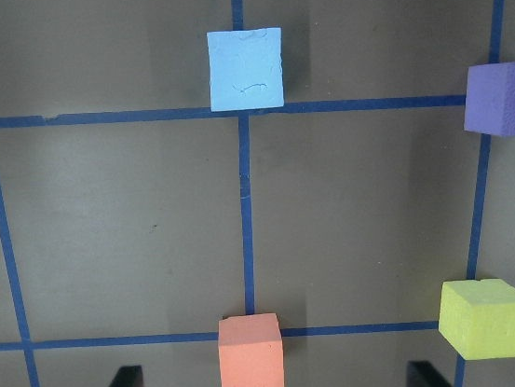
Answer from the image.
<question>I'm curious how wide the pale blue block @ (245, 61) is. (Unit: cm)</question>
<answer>approximately 5.6 centimetres</answer>
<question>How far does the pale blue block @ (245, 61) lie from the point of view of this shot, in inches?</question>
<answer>approximately 13.5 inches</answer>
